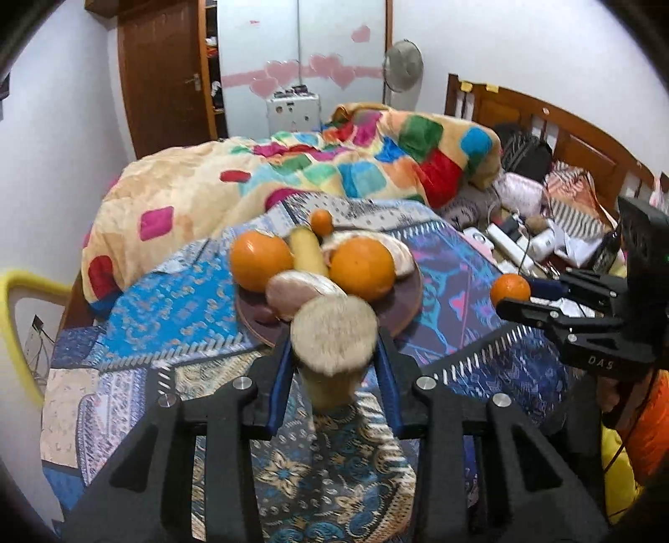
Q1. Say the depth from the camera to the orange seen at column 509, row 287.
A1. 16 cm

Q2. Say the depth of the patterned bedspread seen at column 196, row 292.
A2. 28 cm

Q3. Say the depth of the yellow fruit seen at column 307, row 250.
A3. 27 cm

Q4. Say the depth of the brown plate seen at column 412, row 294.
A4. 24 cm

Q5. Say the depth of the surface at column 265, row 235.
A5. 25 cm

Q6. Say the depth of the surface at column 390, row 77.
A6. 135 cm

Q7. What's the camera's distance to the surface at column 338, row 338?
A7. 10 cm

